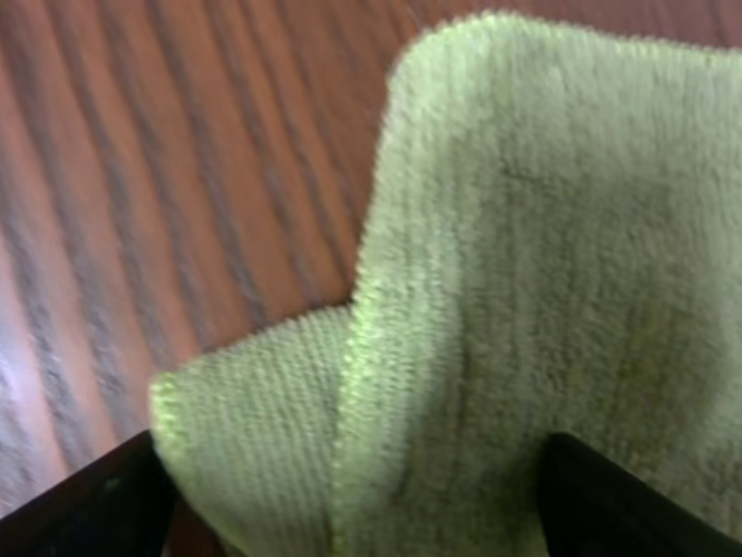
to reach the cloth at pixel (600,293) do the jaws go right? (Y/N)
Y

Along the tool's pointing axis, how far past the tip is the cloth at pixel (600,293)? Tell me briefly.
Still 1.7 centimetres.

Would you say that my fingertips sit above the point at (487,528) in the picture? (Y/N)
Y.

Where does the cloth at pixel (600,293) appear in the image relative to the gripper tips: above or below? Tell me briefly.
In the image, the cloth at pixel (600,293) is above the gripper tips.

